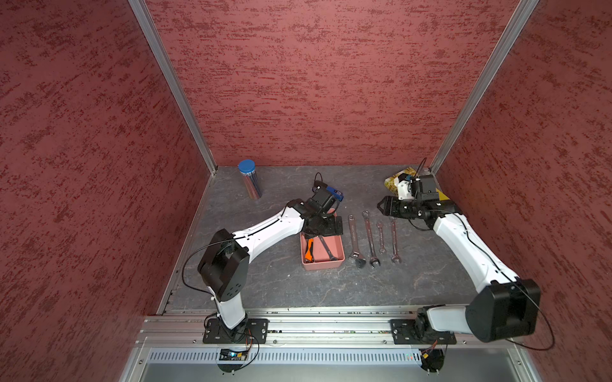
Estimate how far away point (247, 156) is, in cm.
122.6
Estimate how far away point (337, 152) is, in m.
1.197
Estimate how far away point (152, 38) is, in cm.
77.7
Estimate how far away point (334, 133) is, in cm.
110.0
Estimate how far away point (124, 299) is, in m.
0.689
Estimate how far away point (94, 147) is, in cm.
59.0
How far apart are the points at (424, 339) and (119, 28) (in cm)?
128.9
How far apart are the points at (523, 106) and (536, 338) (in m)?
0.721
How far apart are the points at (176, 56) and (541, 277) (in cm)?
140.2
